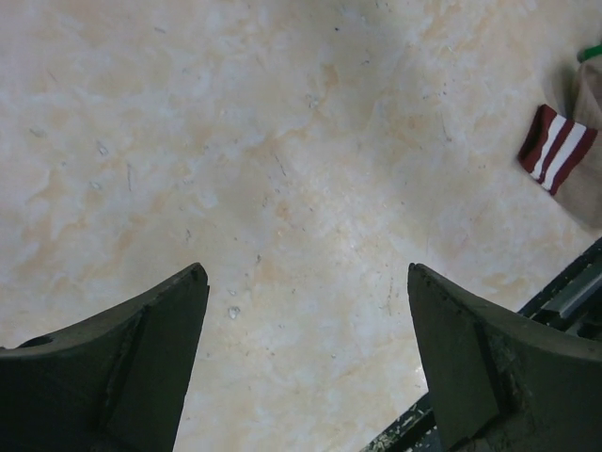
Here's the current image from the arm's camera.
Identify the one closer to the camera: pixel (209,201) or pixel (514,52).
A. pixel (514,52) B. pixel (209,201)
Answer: B.
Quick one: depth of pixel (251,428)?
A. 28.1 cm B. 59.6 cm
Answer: A.
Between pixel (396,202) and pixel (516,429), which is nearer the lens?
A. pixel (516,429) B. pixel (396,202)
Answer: A.
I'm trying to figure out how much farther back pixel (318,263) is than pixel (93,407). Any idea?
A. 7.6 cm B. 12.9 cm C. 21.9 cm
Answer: C.
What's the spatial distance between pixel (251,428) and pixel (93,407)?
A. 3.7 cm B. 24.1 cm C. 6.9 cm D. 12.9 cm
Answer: B.
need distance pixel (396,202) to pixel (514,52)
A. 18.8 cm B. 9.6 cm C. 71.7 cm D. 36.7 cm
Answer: A.
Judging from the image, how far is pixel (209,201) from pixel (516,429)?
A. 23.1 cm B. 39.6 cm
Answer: A.
